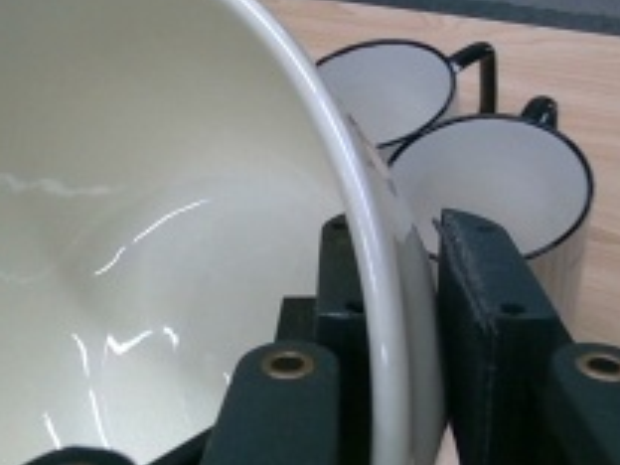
Prompt: Need the farther of the mugs at (514,183) and the bowl at (64,296) from the camera.
Response: mugs

Prompt: depth from camera for the point at (582,43)
Give it in m. Roughly is fine. Just the number.
Response: 0.46

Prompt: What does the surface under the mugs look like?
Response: Light wood grain

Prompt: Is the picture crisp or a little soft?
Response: A little soft

Prompt: Give me the range from the camera to the point at (13,266). Give it in m. Roughly is fine. Just the number.
Response: 0.18

Prompt: depth from camera for the point at (555,61)
Give it in m. Roughly is fine. Just the number.
Response: 0.45

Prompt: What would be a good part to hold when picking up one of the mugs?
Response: Its black handle

